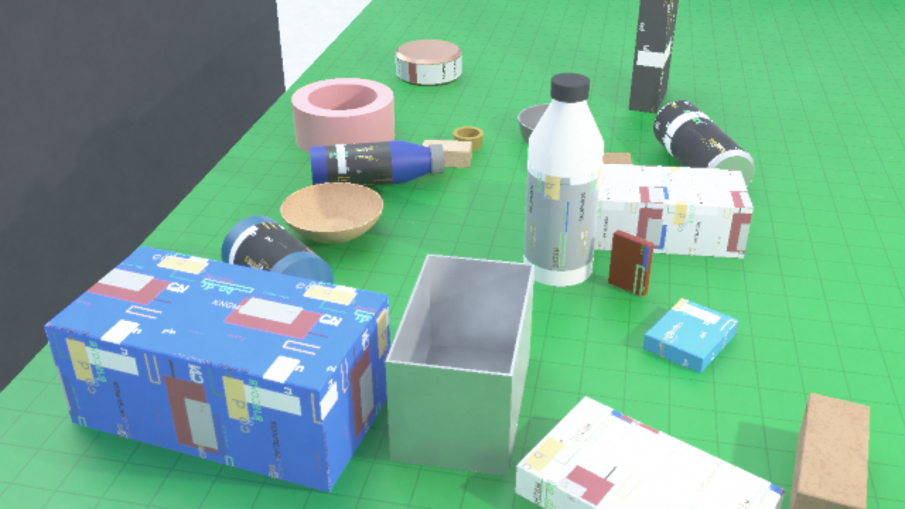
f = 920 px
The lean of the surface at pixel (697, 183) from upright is 90 deg.
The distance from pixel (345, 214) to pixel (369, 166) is 6 cm.
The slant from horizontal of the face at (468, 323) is 90 deg.
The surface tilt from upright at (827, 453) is 90 deg.
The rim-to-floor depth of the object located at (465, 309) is 8 cm.
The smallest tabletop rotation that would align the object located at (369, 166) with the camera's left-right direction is 10 deg.
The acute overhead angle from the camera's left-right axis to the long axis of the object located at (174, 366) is 19 deg.
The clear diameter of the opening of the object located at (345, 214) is 9 cm.
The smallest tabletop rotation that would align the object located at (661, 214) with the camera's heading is 83 deg.
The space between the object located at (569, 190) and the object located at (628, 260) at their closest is 2 cm.
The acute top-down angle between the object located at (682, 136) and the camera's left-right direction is 78 deg.
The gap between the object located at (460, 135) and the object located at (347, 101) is 7 cm.
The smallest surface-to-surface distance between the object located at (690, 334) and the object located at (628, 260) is 3 cm.
